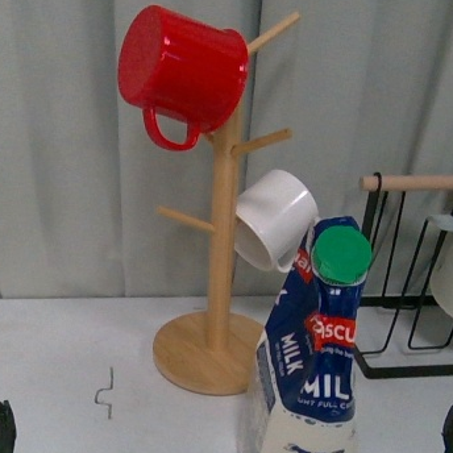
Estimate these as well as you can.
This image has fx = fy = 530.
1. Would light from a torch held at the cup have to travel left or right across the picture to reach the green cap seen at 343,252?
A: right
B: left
A: right
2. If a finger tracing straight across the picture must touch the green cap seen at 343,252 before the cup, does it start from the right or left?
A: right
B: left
A: right
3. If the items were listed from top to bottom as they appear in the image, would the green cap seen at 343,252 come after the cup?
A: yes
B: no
A: yes
